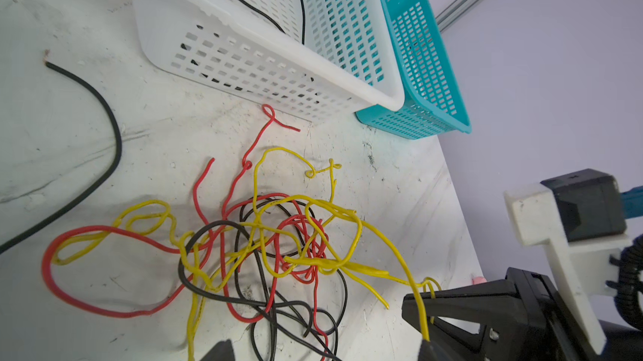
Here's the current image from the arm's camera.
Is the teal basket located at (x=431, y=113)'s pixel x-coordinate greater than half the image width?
Yes
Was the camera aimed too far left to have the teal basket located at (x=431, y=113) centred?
Yes
